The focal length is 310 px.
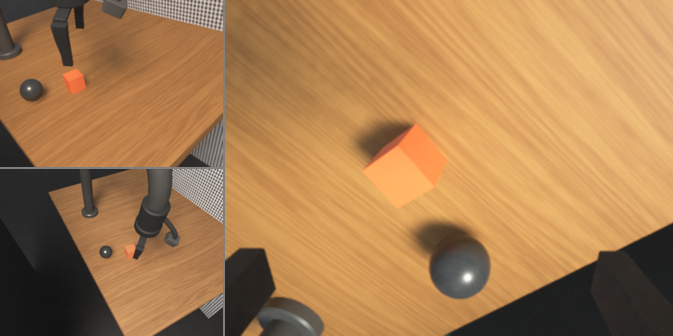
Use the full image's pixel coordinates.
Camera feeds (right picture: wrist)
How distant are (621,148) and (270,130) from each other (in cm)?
29.7

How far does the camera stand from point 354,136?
27.6cm

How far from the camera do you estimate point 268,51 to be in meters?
0.254

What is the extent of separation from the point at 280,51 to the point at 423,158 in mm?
140

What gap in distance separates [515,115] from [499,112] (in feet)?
0.039

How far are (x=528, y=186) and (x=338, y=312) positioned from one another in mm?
329

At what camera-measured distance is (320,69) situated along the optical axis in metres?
0.251

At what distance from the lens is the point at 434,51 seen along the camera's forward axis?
0.729ft

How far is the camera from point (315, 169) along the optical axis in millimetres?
306

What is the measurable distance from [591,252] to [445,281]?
0.134 m

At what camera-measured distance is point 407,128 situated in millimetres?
259

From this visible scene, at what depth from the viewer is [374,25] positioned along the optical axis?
0.732 feet

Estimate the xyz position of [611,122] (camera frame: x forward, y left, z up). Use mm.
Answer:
(217, -115, 32)

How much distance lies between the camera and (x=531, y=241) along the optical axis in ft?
0.948

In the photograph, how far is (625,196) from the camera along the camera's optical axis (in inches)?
9.56

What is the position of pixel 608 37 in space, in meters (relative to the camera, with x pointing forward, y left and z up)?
(0.191, -0.099, 0.081)

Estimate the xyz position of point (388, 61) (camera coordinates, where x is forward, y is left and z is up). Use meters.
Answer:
(0.234, 0.045, 0.078)
